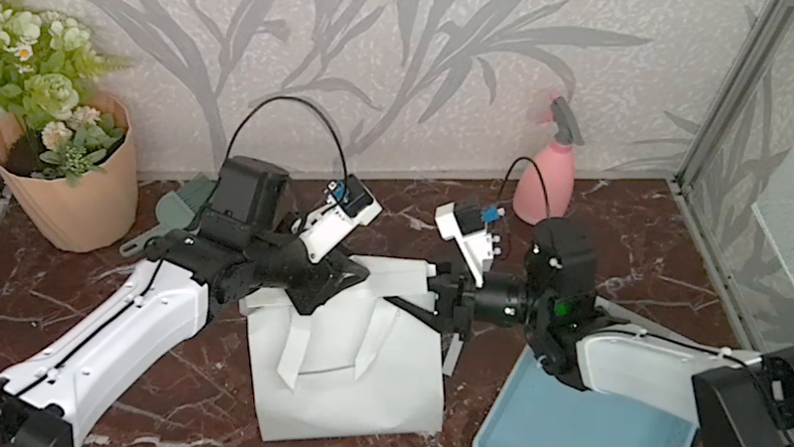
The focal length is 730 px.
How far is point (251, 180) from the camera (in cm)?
67.0
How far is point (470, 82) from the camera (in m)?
1.14
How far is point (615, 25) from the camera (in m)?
1.07
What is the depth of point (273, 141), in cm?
122.3
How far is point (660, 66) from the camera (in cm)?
111.7
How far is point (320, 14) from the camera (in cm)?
104.9
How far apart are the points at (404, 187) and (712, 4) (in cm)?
51.4
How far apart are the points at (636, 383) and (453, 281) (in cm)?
21.8
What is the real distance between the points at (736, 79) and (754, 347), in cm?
40.0
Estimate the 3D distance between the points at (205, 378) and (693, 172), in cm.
88.7
